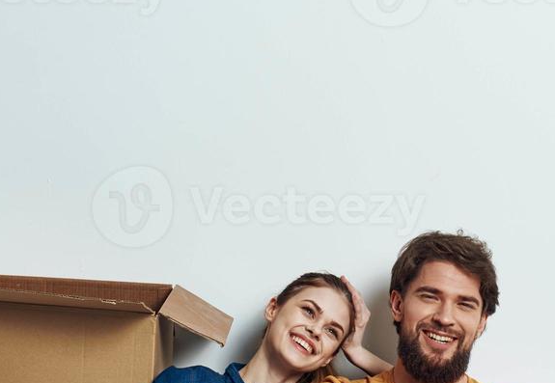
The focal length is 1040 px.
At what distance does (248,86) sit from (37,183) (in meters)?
0.52

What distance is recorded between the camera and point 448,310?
201cm

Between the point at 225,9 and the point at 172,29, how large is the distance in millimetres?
127

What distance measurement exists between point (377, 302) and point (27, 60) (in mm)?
951

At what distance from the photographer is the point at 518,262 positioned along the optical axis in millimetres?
2250

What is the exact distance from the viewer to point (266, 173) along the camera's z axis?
235 centimetres

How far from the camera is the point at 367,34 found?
91.1 inches

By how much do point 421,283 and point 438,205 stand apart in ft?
0.94

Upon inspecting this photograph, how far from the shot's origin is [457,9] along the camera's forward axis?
7.50ft

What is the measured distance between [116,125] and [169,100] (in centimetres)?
13

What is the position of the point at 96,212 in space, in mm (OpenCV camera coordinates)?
(-399, 49, 2406)

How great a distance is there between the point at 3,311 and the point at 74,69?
605 mm

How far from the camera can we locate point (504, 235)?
2255 mm

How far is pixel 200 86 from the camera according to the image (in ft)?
7.79

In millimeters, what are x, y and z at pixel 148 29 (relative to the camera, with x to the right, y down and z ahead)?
(-281, -359, 2396)

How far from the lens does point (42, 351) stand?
208 centimetres

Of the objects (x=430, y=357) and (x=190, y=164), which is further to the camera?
(x=190, y=164)

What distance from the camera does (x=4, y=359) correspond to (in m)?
2.10

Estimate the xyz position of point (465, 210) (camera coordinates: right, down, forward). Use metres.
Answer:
(0.42, 0.04, 2.27)

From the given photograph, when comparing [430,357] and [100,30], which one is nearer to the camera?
[430,357]
